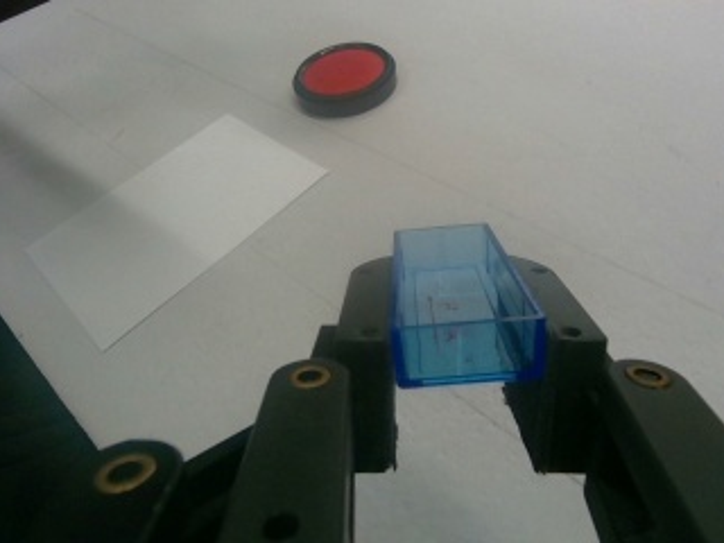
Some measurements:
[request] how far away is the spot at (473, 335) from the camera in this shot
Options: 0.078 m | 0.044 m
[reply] 0.078 m
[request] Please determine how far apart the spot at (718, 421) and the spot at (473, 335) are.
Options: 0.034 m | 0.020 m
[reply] 0.034 m
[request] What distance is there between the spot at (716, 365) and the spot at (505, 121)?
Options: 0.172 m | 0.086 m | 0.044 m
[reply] 0.172 m
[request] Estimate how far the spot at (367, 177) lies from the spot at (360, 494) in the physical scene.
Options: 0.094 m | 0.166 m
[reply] 0.166 m
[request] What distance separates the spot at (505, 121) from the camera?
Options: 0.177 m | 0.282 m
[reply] 0.282 m
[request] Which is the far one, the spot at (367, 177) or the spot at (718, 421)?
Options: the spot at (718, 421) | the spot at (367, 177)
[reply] the spot at (367, 177)
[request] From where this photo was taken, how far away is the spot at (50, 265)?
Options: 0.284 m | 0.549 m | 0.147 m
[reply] 0.284 m
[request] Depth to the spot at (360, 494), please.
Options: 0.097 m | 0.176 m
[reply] 0.176 m
